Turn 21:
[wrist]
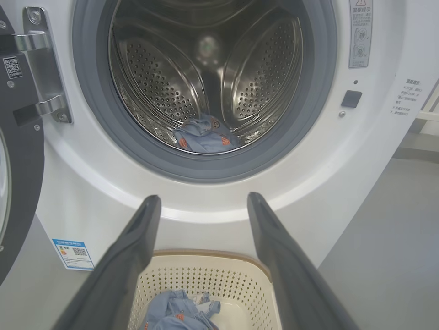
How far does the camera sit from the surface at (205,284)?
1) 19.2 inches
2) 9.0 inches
1
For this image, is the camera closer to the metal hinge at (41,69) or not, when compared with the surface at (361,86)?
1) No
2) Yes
2
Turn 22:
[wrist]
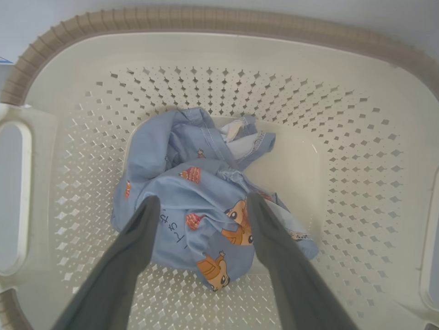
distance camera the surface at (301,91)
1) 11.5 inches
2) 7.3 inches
2
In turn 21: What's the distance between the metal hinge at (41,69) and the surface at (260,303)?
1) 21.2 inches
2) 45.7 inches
1
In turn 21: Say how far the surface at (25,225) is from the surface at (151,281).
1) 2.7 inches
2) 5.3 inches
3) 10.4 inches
3
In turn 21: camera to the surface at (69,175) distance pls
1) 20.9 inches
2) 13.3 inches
2
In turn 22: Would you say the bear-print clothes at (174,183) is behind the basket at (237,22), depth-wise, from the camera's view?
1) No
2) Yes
2
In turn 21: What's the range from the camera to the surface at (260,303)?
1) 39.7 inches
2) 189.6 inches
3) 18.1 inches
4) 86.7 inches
3
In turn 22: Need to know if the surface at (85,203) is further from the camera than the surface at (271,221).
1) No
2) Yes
2
